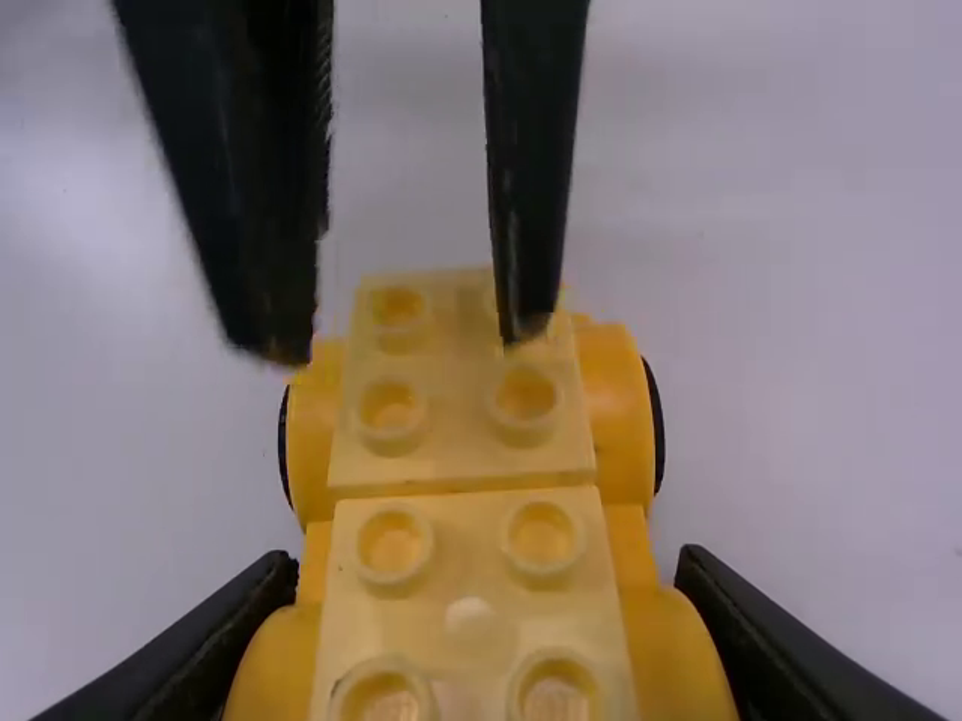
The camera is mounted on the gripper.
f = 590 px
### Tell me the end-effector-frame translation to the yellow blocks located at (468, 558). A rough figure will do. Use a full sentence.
The yellow blocks located at (468, 558) are 0 inches to the left, 1 inch up and 1 inch back.

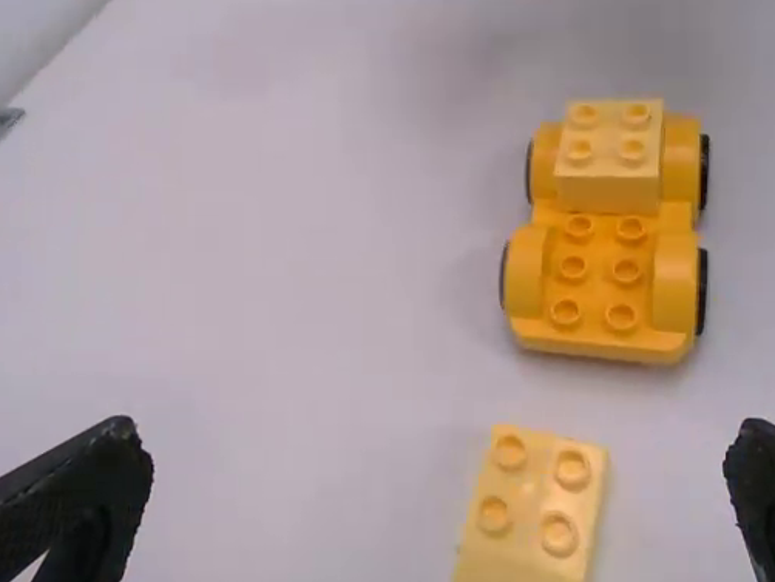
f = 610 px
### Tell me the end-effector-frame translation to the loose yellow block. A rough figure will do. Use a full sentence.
The loose yellow block is 1 inch to the right, 2 inches down and 1 inch forward.

